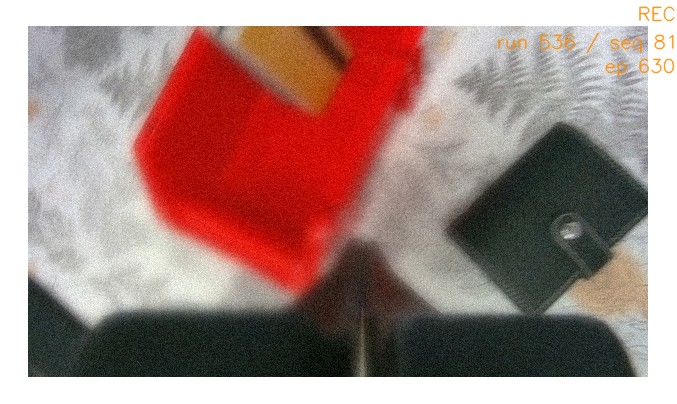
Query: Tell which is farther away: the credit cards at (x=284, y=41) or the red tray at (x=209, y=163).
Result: The red tray.
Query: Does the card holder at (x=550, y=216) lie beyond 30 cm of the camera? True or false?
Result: False.
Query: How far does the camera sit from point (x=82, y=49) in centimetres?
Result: Around 33.1 cm.
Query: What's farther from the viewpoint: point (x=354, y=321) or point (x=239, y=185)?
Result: Point (x=239, y=185).
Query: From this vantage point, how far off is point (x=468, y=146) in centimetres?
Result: Around 25.4 cm.
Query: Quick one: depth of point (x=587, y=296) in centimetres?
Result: Around 22.6 cm.
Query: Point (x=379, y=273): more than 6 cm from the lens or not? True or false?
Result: True.
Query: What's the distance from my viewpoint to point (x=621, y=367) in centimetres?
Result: Around 2.9 cm.
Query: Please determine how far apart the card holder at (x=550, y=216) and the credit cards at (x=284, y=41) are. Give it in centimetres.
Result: Around 18.9 cm.
